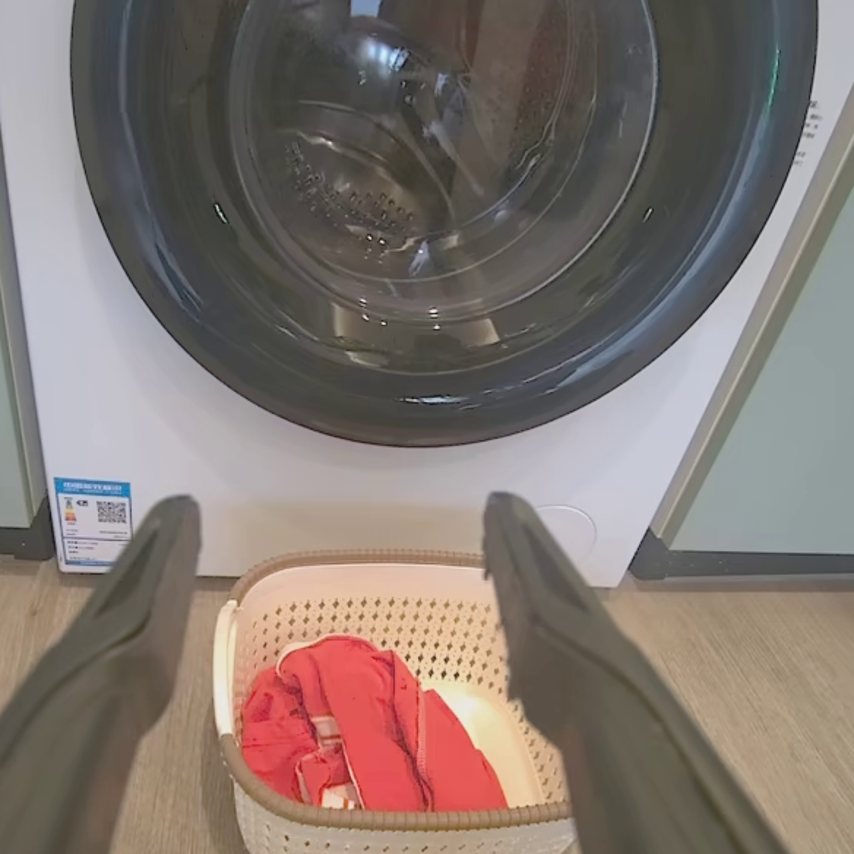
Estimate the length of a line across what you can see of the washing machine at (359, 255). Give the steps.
Actual size ≈ 59.4 cm
Opposite edges: (16, 255), (775, 255)
Apparent size = 775 - 16 = 759 px
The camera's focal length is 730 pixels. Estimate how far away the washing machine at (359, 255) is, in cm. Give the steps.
Depth = focal length * actual size / apparent size = 730 * 59.4 / 759 = 57.1 cm
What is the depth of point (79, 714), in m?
0.07
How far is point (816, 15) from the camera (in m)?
0.46
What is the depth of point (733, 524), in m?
0.77
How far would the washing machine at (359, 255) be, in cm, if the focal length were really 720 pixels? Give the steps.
Depth = focal length * actual size / apparent size = 720 * 59.4 / 759 = 56.3 cm
